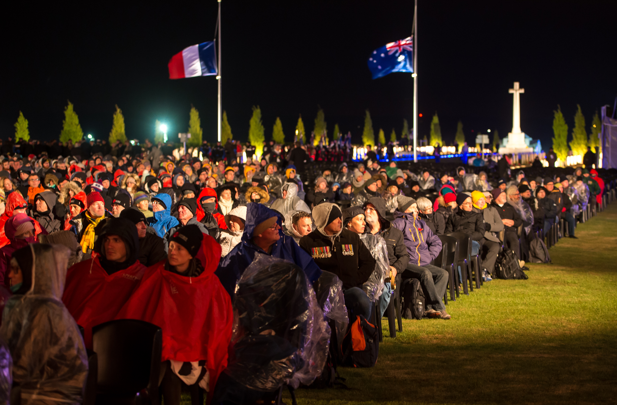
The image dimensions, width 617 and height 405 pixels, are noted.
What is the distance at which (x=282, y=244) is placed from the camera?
489 cm

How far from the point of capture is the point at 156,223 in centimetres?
755

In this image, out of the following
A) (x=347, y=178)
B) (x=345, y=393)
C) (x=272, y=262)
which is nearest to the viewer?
(x=272, y=262)

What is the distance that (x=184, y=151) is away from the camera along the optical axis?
28234 millimetres

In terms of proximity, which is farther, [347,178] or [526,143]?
[526,143]

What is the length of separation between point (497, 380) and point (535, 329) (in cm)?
197

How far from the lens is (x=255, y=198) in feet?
32.0

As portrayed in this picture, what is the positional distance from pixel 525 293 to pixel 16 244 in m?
6.76

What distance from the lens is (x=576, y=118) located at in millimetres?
58500

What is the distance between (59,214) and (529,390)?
7256mm

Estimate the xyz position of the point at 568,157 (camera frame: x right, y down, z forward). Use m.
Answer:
(20.13, -3.47, 47.00)

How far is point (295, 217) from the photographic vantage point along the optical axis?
592 centimetres

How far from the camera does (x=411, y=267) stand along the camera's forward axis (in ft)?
24.4

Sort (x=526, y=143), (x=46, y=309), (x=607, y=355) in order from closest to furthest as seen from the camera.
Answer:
1. (x=46, y=309)
2. (x=607, y=355)
3. (x=526, y=143)

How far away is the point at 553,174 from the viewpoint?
2894cm

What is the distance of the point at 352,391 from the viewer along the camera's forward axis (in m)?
4.95

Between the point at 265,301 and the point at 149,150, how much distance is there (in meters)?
24.4

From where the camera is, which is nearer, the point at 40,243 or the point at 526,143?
the point at 40,243

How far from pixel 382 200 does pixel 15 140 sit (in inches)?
1404

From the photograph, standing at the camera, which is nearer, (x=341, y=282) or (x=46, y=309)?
(x=46, y=309)

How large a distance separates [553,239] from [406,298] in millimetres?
7674

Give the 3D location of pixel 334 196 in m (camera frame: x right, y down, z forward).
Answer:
(0.63, -0.16, 14.73)

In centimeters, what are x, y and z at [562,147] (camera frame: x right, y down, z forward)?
(2431, -529, 5809)
